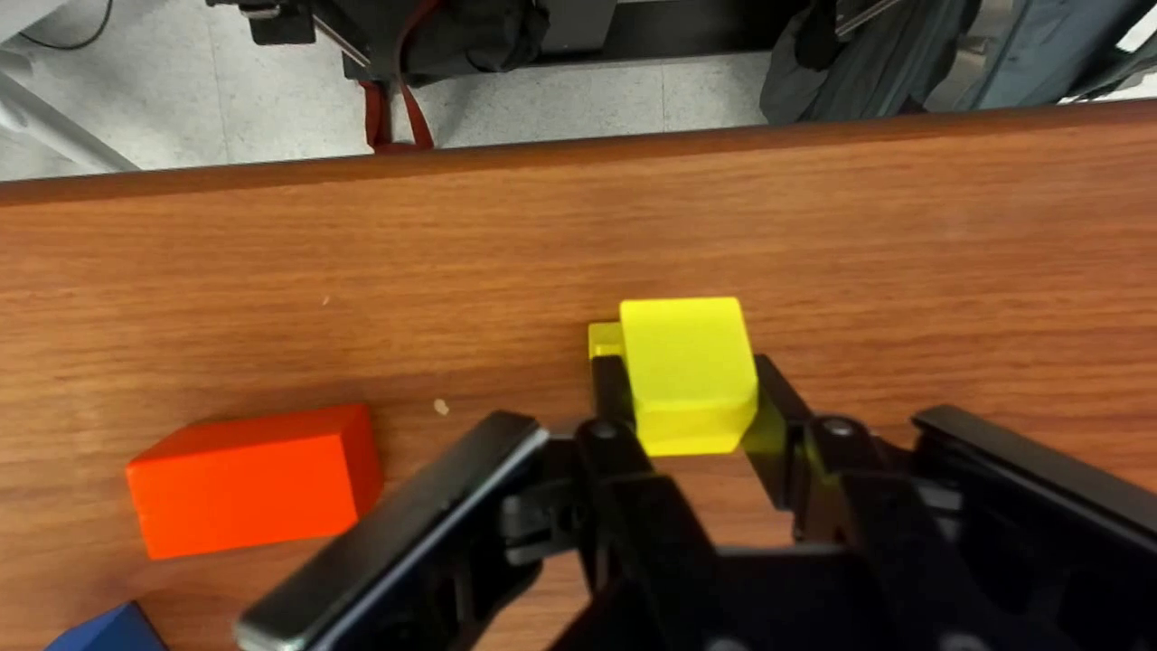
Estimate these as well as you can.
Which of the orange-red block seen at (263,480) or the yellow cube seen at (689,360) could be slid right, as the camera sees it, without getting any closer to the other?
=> The yellow cube.
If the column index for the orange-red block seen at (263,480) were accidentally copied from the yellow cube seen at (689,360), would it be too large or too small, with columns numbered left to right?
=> Too large.
